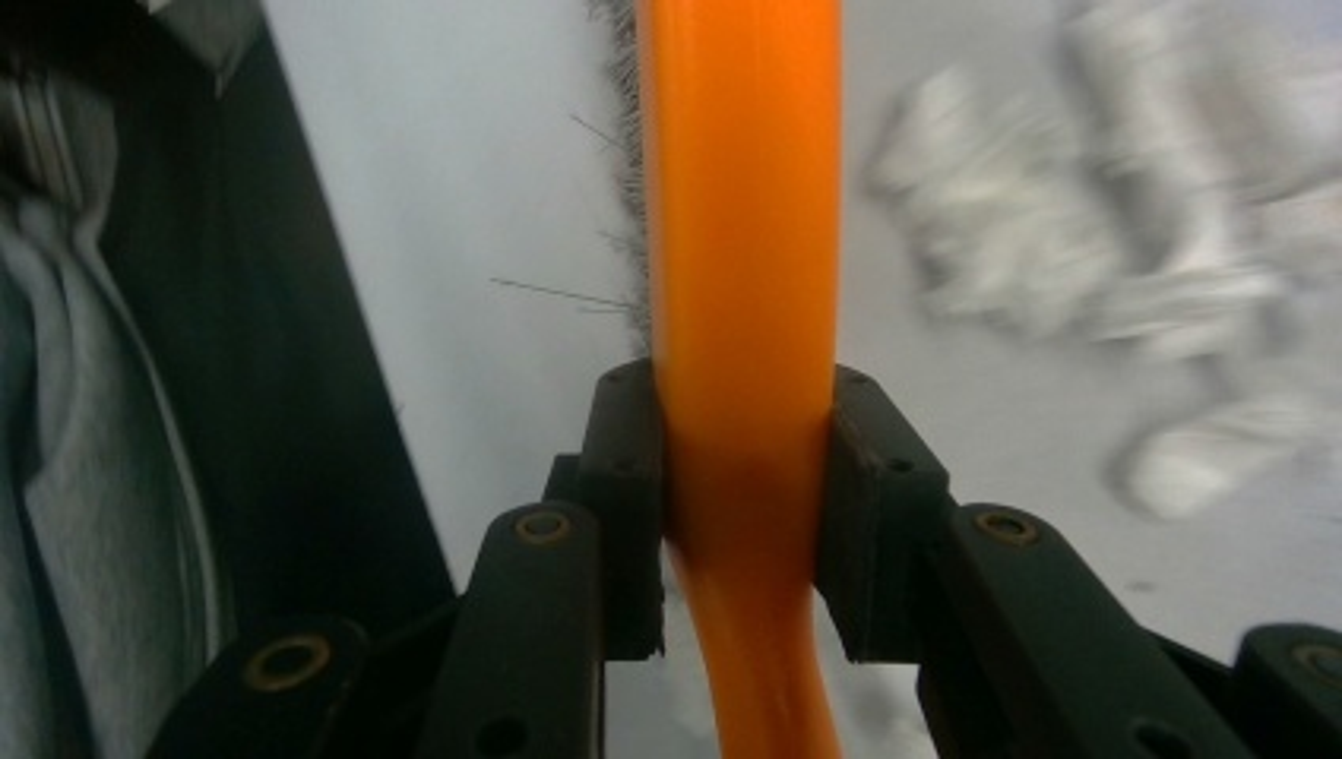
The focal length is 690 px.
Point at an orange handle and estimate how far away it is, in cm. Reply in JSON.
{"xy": [739, 55], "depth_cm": 7.6}
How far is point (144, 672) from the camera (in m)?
0.244
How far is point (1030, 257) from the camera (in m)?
0.152
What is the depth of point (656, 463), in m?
0.080
